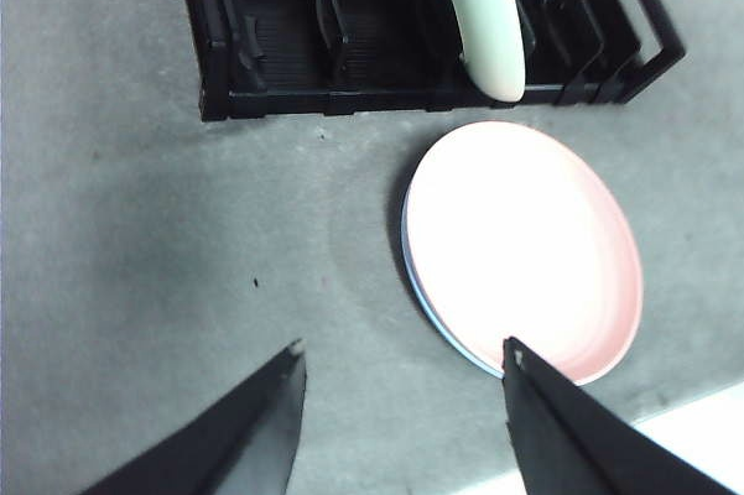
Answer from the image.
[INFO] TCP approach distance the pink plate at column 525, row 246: 30.0 centimeters
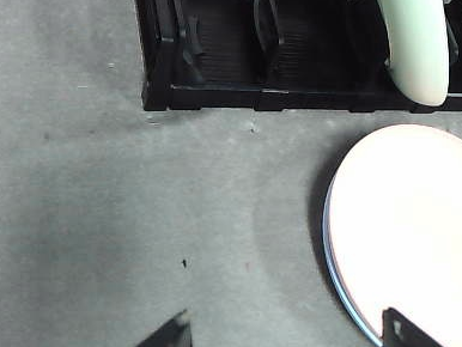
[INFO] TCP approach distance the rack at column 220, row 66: 33.2 centimeters
